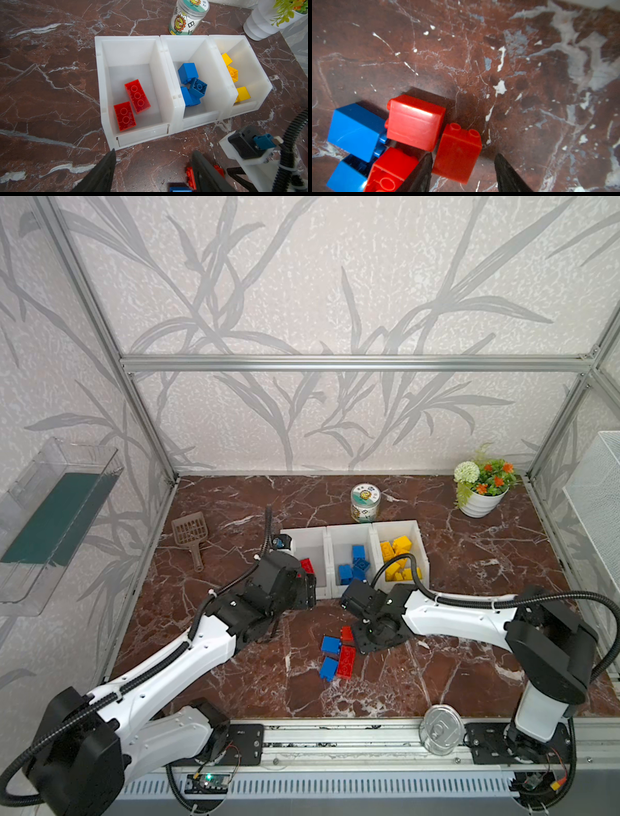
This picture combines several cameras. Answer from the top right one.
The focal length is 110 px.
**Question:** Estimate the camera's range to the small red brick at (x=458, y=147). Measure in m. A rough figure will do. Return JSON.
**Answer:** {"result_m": 0.08}

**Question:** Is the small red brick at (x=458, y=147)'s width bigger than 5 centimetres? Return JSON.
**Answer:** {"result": false}

